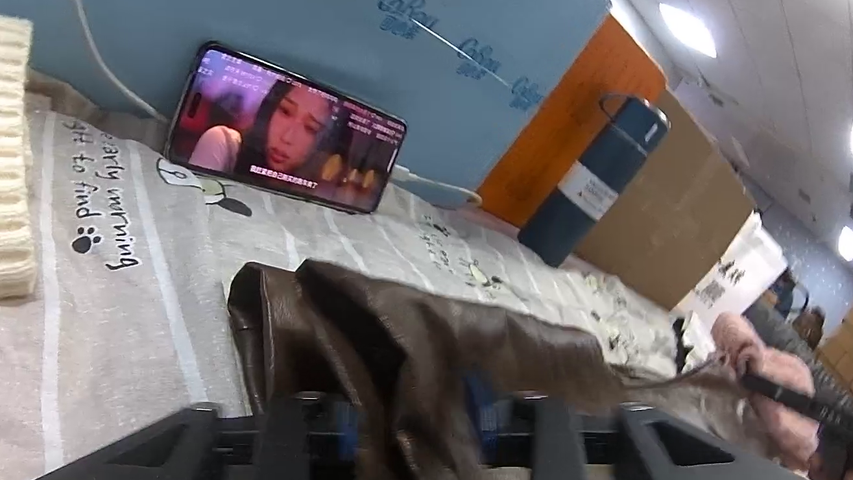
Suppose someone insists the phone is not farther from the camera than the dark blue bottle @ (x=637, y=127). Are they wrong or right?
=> right
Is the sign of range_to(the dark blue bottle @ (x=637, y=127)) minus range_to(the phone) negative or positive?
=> positive
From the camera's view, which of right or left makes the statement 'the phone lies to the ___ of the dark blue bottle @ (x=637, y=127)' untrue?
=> right
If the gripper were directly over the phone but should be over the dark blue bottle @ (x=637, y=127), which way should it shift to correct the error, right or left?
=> right
